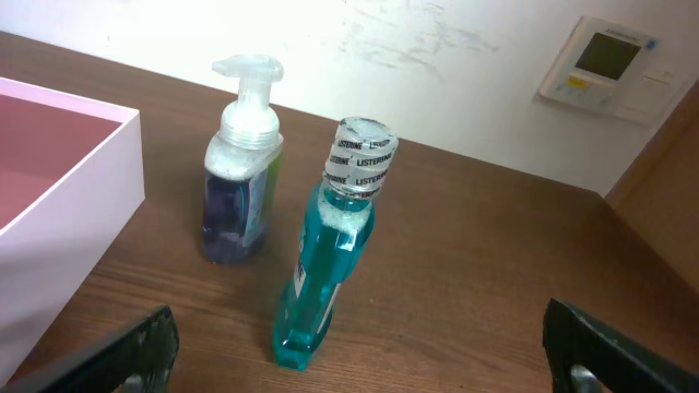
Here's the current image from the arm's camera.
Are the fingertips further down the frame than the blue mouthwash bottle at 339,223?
Yes.
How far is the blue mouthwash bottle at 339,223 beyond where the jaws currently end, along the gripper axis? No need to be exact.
0.09 m in the pointing direction.
